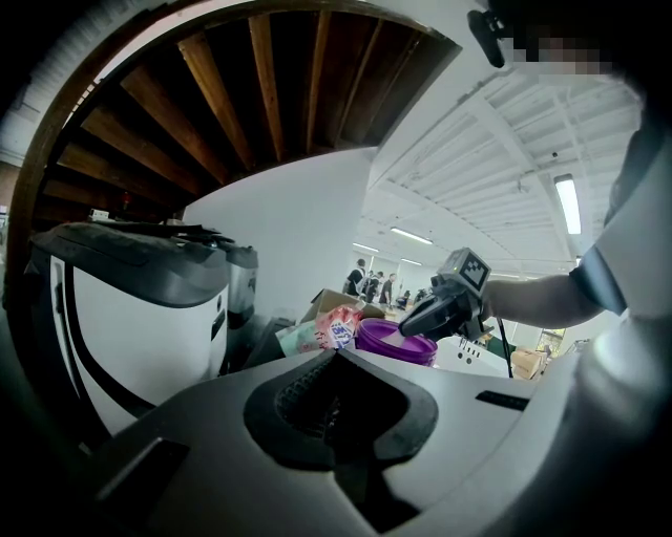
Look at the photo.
<question>Guess how far the bowl seen at (377, 339) is from the lens. [cm] No need to be exact.</question>
<answer>26 cm</answer>
<question>how far away is the spot at pixel (251, 365) from the bowl seen at (377, 339)
[cm] No need to be exact.</question>
<answer>29 cm</answer>
<question>Next: the spot at pixel (240, 274) or the spot at pixel (336, 340), which is closer to the camera?</question>
<answer>The spot at pixel (336, 340)</answer>
<question>Distance from the spot at pixel (474, 263) to the spot at pixel (454, 215)? [cm] No need to be exact.</question>
<answer>305 cm</answer>
<question>I want to know how far the spot at pixel (251, 365) is from the camera. [cm] No need to be exact.</question>
<answer>31 cm</answer>
<question>What depth does the camera see the spot at pixel (454, 215) at? [cm] No need to be exact.</question>
<answer>239 cm</answer>
<question>Depth comparison between the spot at pixel (387, 322) and the spot at pixel (465, 171): which is farther?</question>
<answer>The spot at pixel (465, 171)</answer>
<question>does the camera sit more than 41 cm from the spot at pixel (474, 263)
Yes or no?</question>
<answer>No</answer>
